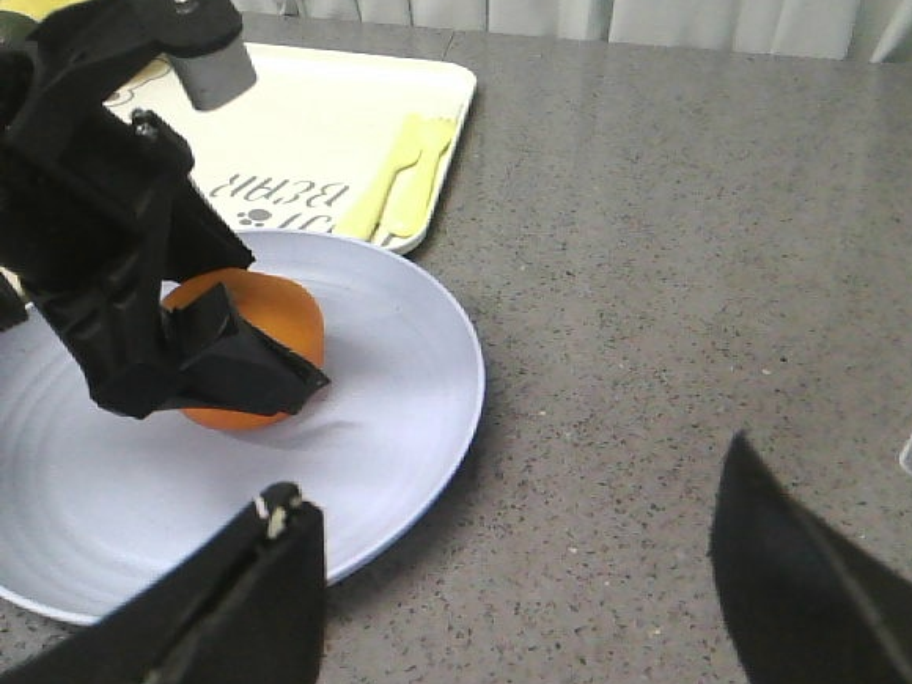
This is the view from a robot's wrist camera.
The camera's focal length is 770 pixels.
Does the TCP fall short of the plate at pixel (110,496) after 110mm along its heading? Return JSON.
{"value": true}
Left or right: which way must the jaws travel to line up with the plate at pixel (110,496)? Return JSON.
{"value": "left"}
